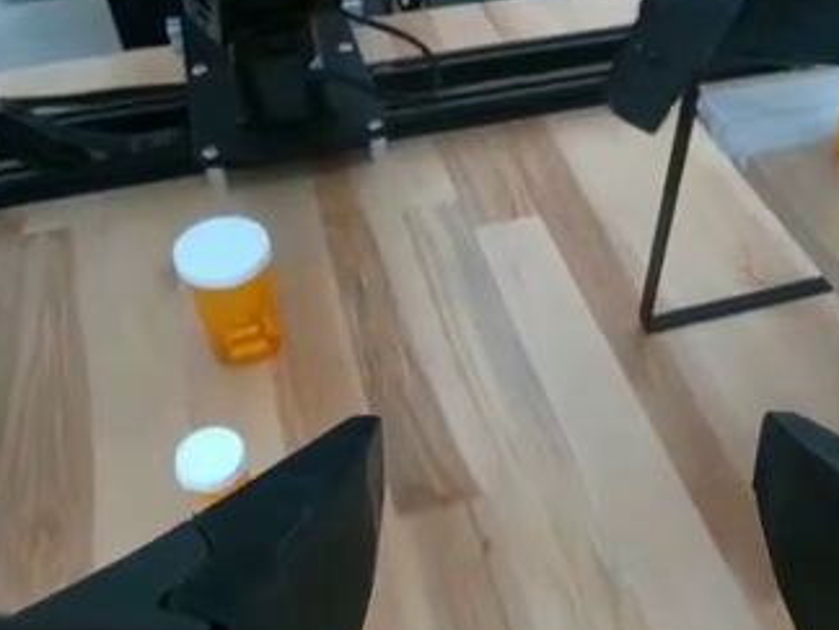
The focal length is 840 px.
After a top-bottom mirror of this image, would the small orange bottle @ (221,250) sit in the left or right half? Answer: left
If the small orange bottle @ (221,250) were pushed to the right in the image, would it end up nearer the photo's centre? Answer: yes
